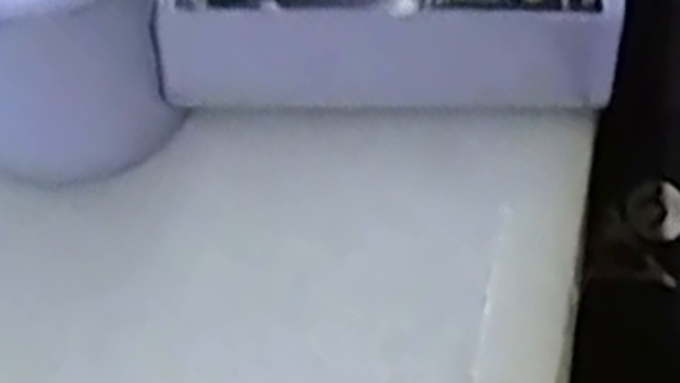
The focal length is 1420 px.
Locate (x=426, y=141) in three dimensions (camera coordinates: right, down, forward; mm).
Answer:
(20, -11, 321)

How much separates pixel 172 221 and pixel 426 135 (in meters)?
0.06

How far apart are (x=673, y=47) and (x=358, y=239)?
25.2 cm

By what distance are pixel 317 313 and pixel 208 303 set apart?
2.4 centimetres

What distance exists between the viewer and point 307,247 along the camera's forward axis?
1.014ft

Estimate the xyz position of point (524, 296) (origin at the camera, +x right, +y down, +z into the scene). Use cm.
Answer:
(3.9, 2.2, 29.8)

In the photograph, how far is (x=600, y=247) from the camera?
1.821 feet

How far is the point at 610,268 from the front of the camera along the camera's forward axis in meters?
0.56

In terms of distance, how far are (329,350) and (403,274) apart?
24mm

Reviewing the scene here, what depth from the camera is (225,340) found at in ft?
0.98

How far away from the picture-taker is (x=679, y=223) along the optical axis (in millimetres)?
537

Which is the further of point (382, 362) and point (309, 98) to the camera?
point (309, 98)

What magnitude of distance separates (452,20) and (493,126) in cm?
2.9

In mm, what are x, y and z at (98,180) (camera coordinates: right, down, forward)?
(-55, -2, 326)

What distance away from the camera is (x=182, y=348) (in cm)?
29.8

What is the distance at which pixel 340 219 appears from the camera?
1.024 ft

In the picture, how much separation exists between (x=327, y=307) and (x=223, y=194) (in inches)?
1.53

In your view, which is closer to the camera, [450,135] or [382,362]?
[382,362]

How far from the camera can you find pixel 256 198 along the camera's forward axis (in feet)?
1.04

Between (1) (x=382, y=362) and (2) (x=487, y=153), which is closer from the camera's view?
(1) (x=382, y=362)

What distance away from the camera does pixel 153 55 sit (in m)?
0.32
